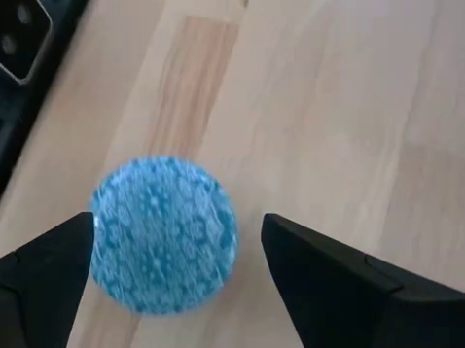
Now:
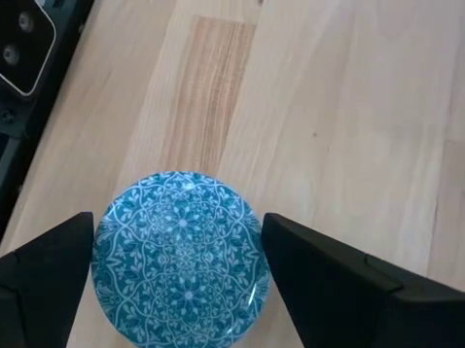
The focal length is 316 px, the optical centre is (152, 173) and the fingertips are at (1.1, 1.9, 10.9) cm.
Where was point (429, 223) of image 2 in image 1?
[382, 216]
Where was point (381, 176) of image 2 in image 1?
[343, 172]
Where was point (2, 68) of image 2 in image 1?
[0, 57]
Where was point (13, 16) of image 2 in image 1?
[12, 8]
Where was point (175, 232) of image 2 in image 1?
[147, 209]
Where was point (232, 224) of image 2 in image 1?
[199, 201]
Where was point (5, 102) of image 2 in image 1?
[2, 88]
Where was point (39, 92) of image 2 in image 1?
[34, 80]
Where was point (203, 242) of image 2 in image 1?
[171, 217]
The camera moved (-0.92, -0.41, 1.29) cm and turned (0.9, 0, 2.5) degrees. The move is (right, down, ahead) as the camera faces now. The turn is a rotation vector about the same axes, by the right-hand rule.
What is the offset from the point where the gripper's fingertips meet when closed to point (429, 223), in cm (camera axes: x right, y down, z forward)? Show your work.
Same point in image 1: (382, 216)
Lens distortion: small
Without the rotation = (382, 216) rotated by (-0.9, 0, -2.5) degrees = (384, 211)
Disparity in x = 384 − 429 = -45 px
Pixels from centre = 384 − 152 = 232 px
Depth = (focal length × move right − pixels from centre × move ahead) / disparity = (316 × (-0.92) − 232 × 1.29) / (-45) = (-290.72 − 299.28) / (-45) = -590 / (-45) = 13.1 cm
Right of the camera = (x − centre x) × depth / focal length = (429 − 152) × 13.1 / 316 = 11.5 cm
Down from the camera = (y − centre y) × depth / focal length = (223 − 173) × 13.1 / 316 = 2.1 cm
Offset = (right, down, depth) − fingertips = (11.5, 2.1, 13.1) − (1.1, 1.9, 10.9) = (10.4, 0.2, 2.2) cm
Between the fingers? no
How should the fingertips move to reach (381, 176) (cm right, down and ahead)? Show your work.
Same point in image 1: (343, 172)
Lens distortion: small
Without the rotation = (343, 172) rotated by (-0.9, 0, -2.5) degrees = (343, 169)
Disparity in x = 343 − 381 = -38 px
Pixels from centre = 343 − 152 = 191 px
Depth = (focal length × move right − pixels from centre × move ahead) / disparity = (316 × (-0.92) − 191 × 1.29) / (-38) = (-290.72 − 246.39) / (-38) = -537.11 / (-38) = 14.1 cm
Right of the camera ≈ 10.4 cm
Down from the camera ≈ 0.1 cm
Offset = (right, down, depth) − fingertips = (10.4, 0.1, 14.1) − (1.1, 1.9, 10.9) = (9.3, -1.8, 3.2) cm
Between the fingers? no
